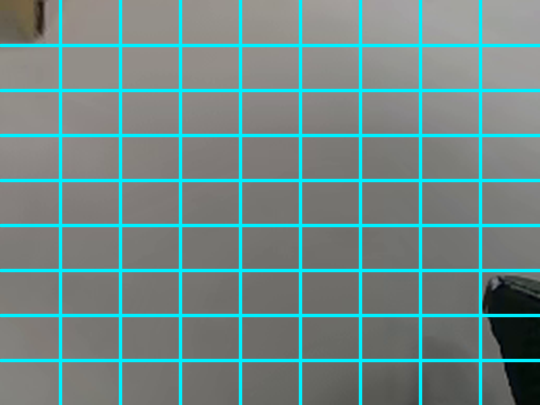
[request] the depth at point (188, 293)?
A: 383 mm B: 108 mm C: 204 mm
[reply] B
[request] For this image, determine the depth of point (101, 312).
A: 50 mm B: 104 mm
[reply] B
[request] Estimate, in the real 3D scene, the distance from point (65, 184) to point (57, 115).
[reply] 15 mm
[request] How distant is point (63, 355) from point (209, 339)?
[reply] 19 mm
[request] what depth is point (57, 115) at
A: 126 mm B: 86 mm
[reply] A
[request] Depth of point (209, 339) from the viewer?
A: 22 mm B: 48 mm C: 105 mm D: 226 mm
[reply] C
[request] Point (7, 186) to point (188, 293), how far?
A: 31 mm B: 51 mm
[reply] A
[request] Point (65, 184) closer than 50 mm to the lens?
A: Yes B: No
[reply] B
